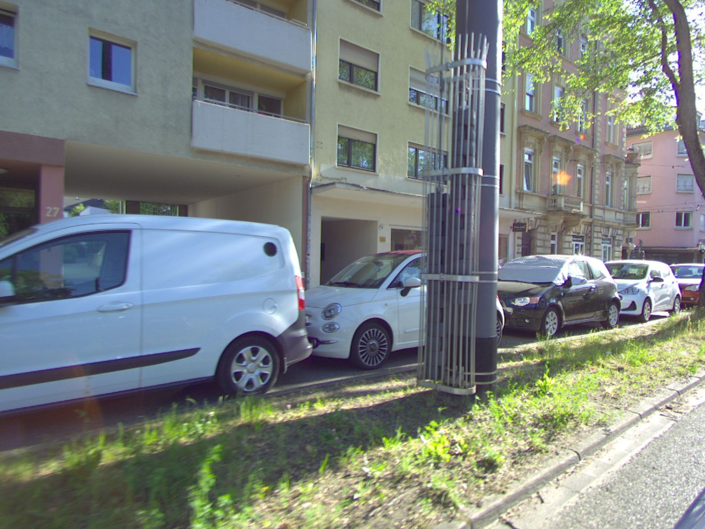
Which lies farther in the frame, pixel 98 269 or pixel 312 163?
pixel 312 163

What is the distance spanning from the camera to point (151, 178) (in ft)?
53.4

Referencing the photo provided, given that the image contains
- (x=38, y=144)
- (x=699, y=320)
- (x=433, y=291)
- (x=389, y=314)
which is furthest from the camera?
(x=38, y=144)

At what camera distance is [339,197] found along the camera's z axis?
15014 millimetres

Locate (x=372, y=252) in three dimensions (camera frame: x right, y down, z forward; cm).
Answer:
(31, -17, 681)

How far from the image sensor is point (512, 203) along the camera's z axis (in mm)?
21084

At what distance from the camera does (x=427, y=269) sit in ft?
13.8

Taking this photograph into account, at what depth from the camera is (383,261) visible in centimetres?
647

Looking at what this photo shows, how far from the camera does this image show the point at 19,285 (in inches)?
130

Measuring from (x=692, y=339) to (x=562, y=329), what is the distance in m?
2.08

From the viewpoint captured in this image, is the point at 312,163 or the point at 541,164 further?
the point at 541,164

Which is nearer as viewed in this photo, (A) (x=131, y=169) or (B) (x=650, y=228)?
(A) (x=131, y=169)

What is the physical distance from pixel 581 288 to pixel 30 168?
1302 cm

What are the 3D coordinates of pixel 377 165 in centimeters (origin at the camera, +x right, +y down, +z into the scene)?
(91, -343, 1609)

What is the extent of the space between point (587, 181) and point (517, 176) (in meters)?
7.32

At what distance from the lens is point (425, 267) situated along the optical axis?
13.5 ft

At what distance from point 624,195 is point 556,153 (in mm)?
8414

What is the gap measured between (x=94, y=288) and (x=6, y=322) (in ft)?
1.90

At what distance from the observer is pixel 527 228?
20.6 metres

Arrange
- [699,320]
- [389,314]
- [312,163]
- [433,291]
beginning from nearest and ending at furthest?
[433,291]
[389,314]
[699,320]
[312,163]

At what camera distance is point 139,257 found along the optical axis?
12.6 ft

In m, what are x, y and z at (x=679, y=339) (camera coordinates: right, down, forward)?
(5.62, 1.24, 7.63)

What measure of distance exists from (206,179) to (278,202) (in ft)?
9.39
